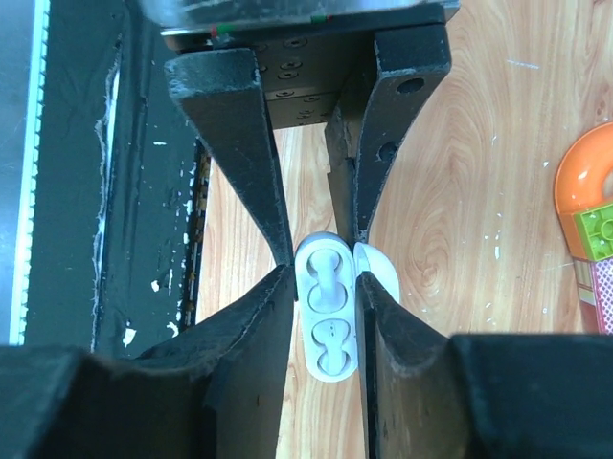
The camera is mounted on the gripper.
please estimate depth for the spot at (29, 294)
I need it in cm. 32.3 cm
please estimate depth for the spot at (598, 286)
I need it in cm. 25.3 cm
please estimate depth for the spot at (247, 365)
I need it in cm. 8.0 cm
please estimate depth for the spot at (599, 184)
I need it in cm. 25.6 cm
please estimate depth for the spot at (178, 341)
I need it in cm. 8.3 cm
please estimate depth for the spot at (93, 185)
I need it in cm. 31.1 cm
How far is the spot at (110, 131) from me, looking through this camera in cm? 30.7 cm
